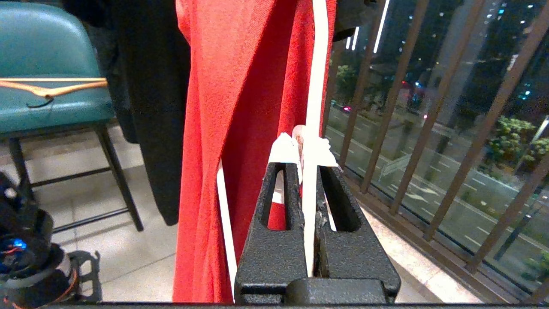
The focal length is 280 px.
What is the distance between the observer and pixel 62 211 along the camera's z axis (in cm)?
127.6

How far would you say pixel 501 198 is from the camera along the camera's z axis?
0.701 m

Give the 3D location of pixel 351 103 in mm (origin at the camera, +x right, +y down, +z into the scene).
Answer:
(271, -186, 1022)

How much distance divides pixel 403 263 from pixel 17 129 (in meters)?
1.224

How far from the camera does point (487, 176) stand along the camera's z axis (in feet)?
2.341

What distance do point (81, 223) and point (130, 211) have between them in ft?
0.662

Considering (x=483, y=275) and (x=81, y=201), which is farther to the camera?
(x=81, y=201)

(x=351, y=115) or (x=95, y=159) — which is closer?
(x=351, y=115)

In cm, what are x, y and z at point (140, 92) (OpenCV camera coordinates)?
(-22.2, -9.9, 45.0)

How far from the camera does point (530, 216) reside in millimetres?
663

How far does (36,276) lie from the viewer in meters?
0.418

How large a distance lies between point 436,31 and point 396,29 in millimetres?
120

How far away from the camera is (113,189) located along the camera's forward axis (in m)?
1.430

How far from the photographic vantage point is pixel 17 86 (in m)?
0.871

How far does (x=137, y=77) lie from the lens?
0.439 meters

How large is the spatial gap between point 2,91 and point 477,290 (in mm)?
1513

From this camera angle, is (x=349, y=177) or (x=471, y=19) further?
(x=349, y=177)

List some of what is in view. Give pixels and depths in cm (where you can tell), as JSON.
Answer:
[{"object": "wooden hanger", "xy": [52, 86]}, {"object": "teal chair", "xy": [47, 64], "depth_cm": 98.0}]
